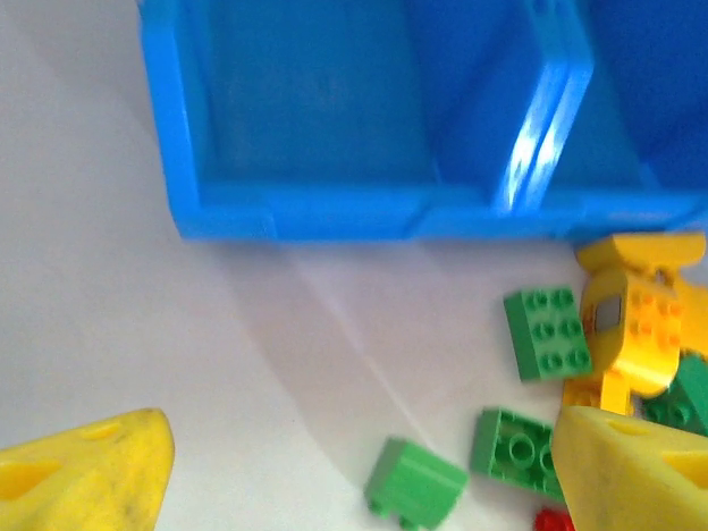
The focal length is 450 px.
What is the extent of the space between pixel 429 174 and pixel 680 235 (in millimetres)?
148

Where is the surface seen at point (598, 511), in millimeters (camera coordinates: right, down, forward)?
(43, 43, 77)

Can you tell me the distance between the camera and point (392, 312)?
0.241m

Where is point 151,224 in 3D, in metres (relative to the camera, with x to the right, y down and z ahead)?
(-0.106, -0.022, 0.232)

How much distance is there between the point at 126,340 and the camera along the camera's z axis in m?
0.211

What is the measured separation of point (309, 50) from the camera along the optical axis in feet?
0.935

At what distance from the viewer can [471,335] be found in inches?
9.67

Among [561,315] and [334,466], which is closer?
[334,466]

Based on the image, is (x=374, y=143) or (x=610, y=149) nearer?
(x=374, y=143)

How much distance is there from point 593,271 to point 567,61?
0.470ft

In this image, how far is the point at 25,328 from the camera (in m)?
0.205

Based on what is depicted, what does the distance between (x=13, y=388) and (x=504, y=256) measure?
258 mm

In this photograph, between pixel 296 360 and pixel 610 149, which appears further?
pixel 610 149

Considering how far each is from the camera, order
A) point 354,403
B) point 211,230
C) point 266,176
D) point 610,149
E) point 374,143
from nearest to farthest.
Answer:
point 211,230
point 354,403
point 266,176
point 374,143
point 610,149

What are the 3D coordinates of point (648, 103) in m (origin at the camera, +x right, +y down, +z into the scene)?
(0.197, -0.108, 0.294)

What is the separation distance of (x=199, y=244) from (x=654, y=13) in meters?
0.324

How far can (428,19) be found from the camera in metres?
0.271

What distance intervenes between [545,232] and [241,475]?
19.3 centimetres

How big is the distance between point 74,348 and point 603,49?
39.7cm

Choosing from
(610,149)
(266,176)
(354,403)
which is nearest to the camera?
(354,403)

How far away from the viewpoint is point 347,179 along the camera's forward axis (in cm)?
25.8

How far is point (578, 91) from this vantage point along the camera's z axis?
17.3cm

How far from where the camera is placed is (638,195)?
0.228 metres
